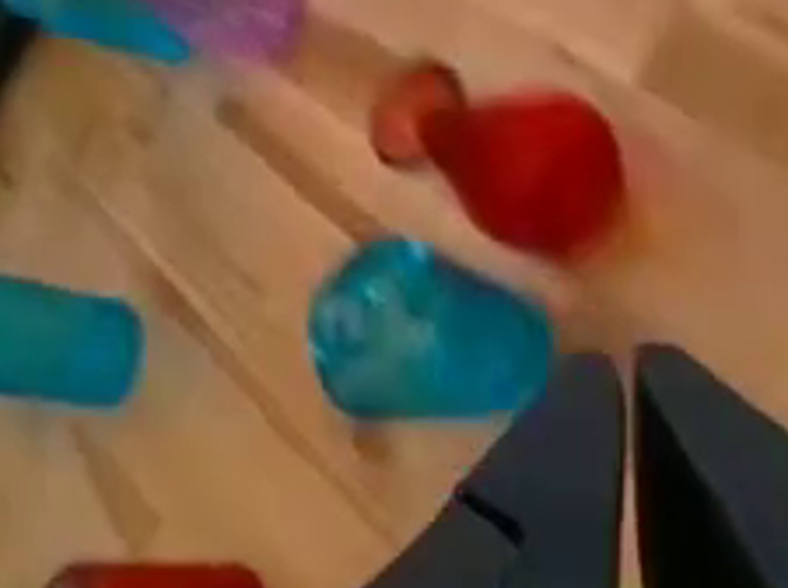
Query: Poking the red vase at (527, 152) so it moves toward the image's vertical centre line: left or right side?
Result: right
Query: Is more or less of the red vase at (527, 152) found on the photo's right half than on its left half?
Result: more
